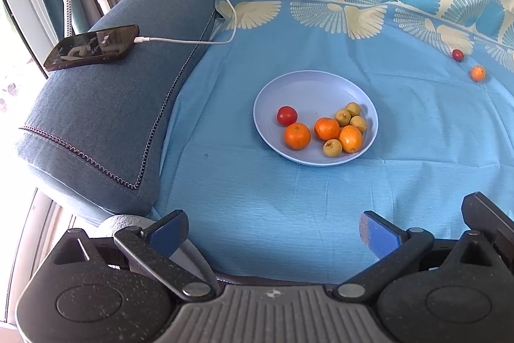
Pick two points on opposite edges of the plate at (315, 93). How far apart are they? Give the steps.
Real span ≈ 19.0 cm
Edges: (253, 118), (377, 118)
Span in pixels = 377 - 253 = 124 px
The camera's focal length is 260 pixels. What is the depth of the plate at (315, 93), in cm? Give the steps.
Depth = focal length * real span / span in pixels = 260 * 19.0 / 124 = 39.8 cm
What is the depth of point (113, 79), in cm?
28.2
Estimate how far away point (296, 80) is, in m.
0.440
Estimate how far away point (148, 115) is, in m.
0.343
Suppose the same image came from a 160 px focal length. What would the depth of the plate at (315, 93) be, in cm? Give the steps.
Depth = focal length * real span / span in pixels = 160 * 19.0 / 124 = 24.5 cm
